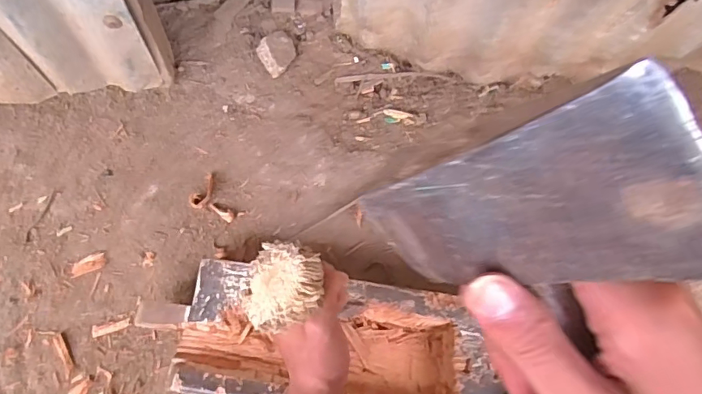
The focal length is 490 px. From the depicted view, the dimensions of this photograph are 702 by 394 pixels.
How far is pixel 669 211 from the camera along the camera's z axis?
0.14 m

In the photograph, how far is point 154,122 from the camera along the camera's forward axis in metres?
0.60

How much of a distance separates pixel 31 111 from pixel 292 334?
45.8 cm

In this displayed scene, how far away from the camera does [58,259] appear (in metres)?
0.55

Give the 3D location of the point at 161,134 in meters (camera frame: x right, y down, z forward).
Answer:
(-0.240, -0.079, 0.603)

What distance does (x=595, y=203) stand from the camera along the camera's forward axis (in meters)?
0.14

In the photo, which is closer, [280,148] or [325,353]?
[325,353]

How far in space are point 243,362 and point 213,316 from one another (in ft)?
0.19

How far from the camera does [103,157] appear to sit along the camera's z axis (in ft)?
1.92

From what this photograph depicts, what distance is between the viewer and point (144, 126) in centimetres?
60.2

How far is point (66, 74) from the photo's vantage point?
53.6 cm

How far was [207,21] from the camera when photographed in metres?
0.64

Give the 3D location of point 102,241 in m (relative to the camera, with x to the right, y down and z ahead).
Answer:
(-0.295, 0.052, 0.564)

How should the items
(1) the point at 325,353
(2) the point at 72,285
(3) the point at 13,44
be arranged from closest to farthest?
1. (1) the point at 325,353
2. (3) the point at 13,44
3. (2) the point at 72,285

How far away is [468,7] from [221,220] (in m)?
0.37

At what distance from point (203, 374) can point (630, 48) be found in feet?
1.95

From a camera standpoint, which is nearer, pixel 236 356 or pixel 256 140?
pixel 236 356

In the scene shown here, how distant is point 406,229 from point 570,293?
0.06m

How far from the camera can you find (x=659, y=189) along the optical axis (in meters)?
0.13

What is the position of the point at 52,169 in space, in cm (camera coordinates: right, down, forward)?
(-36.3, -3.4, 57.1)

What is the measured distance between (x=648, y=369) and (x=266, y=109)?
0.53 metres

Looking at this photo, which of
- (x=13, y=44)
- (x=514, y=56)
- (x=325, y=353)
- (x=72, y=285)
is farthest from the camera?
(x=514, y=56)

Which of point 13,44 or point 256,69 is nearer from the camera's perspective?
point 13,44
